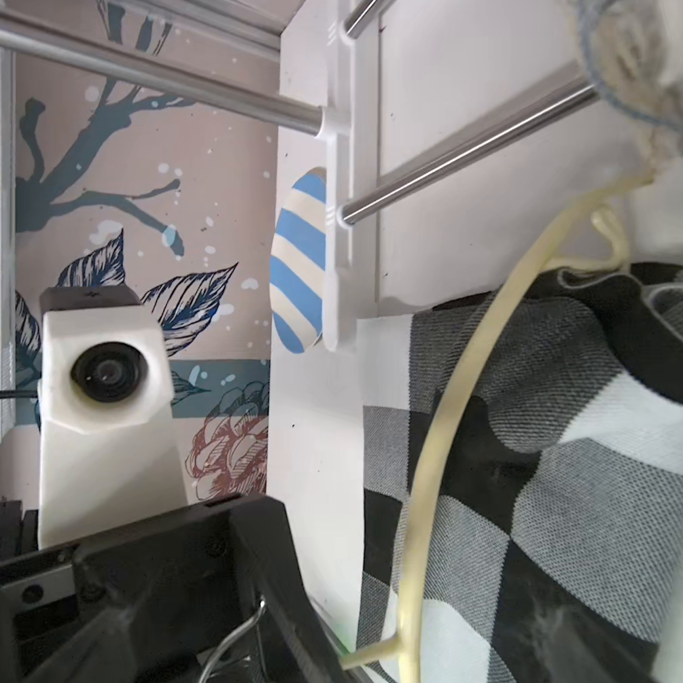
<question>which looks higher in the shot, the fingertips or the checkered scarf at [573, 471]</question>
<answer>In the shot, the checkered scarf at [573, 471] appears higher than the fingertips.</answer>
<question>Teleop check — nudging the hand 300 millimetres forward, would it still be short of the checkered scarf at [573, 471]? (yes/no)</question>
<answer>No</answer>
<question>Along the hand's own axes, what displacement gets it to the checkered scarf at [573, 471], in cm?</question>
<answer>You'd move 12.1 centimetres to the right, 6.0 centimetres down and 13.0 centimetres forward.</answer>
